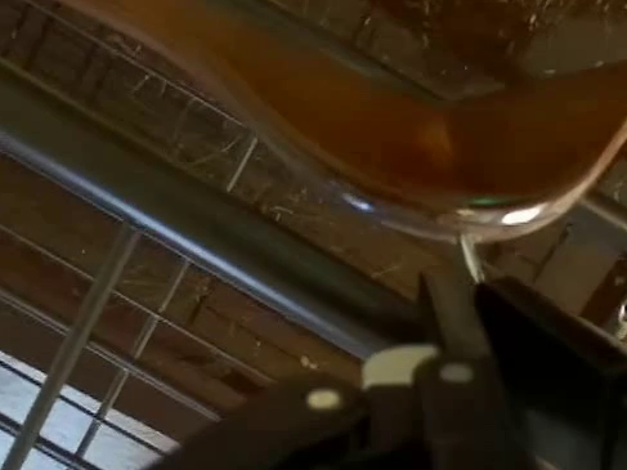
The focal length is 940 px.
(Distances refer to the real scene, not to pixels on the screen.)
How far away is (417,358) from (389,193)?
0.051m

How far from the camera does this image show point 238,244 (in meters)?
0.176

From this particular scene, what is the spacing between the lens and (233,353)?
549 millimetres

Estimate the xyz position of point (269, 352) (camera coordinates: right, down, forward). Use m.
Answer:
(-0.025, 0.067, 0.544)

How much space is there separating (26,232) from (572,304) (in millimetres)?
313

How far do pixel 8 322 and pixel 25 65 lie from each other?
0.156 metres

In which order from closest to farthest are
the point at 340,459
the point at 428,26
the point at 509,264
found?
the point at 340,459 < the point at 428,26 < the point at 509,264

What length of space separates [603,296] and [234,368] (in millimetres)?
211

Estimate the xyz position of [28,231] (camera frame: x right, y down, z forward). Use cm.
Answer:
(-16.6, -0.2, 54.9)

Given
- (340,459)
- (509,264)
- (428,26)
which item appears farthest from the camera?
(509,264)

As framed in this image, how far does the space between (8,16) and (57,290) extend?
0.523 ft

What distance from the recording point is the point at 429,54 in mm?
486

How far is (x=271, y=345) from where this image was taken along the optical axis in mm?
543

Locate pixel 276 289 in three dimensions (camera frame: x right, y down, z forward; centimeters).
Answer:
(-0.7, 1.0, 17.6)

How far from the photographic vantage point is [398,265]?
1.675 ft

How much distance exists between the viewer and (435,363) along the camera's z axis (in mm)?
130

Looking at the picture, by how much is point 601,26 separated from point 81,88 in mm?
277

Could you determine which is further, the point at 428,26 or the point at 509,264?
the point at 509,264

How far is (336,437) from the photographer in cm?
11.4

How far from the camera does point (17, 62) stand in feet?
1.708

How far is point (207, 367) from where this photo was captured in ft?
1.817

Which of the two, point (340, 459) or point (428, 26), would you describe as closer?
point (340, 459)
